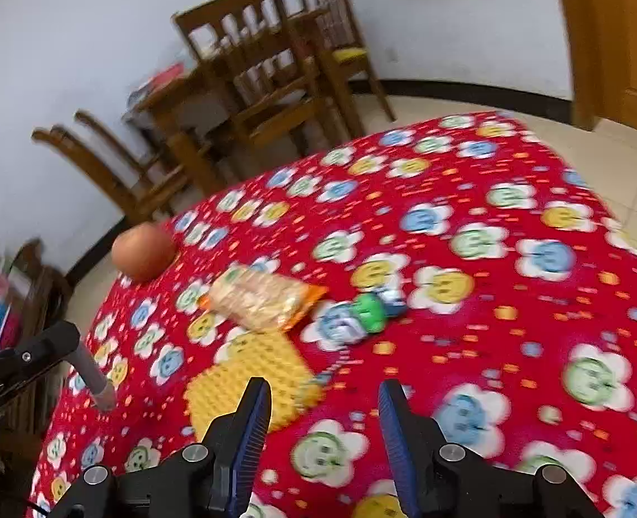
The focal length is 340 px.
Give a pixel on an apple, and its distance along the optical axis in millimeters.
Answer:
(143,252), 357 millimeters

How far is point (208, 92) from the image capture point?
3.494 ft

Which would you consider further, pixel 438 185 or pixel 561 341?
pixel 438 185

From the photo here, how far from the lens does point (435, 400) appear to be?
0.15m

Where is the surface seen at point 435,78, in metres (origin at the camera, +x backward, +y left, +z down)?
(-1.730, -0.664, -1.068)

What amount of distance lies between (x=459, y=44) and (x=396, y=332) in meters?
1.84

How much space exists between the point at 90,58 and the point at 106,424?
241.8 cm

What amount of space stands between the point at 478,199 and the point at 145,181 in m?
1.81

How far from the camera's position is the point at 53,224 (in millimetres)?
1902

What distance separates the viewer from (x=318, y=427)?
0.17 m

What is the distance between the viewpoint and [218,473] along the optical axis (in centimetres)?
6.6

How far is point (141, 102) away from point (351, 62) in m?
0.99

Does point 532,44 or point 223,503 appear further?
point 532,44

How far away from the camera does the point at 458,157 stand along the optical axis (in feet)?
1.00

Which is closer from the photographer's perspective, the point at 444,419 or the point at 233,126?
the point at 444,419

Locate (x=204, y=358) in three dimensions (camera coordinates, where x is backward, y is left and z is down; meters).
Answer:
(-0.244, 0.087, 0.073)

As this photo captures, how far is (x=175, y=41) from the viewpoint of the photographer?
5.173ft

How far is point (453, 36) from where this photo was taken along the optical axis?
1.42 meters

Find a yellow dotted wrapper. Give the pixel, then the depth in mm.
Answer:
(268, 363), 196 mm
